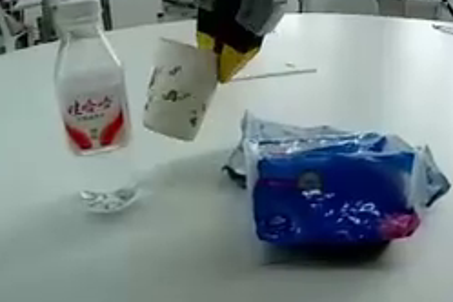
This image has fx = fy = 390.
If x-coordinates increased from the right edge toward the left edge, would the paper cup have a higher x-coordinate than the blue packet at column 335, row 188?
yes

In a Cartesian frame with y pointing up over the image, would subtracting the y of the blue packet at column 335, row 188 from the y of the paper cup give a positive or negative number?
positive

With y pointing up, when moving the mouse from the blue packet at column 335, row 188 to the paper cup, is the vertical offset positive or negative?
positive

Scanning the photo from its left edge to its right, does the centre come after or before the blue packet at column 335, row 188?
before

